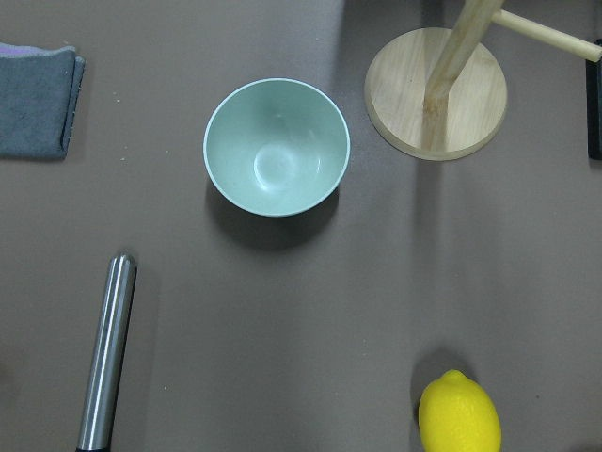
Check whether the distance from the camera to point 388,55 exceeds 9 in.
Yes
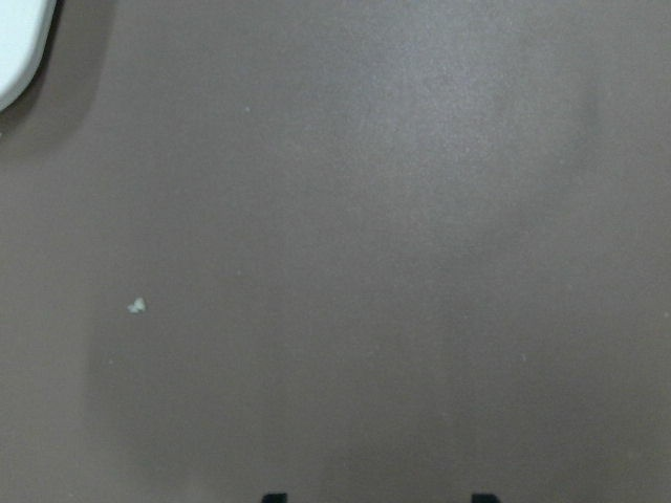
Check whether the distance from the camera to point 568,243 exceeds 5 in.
Yes
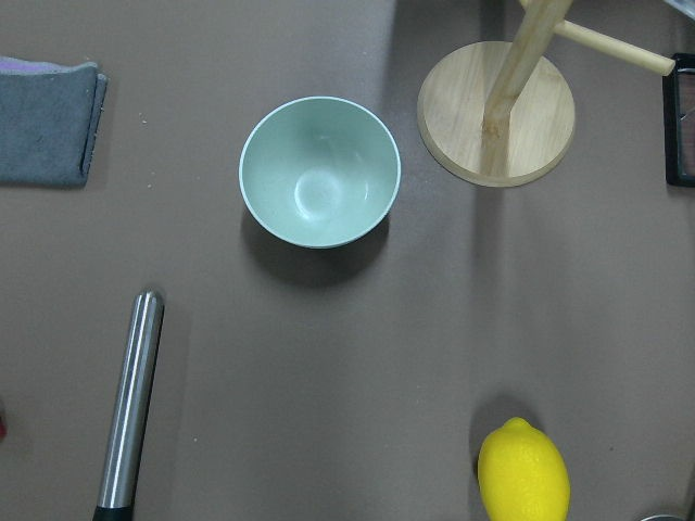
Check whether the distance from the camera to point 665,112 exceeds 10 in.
Yes
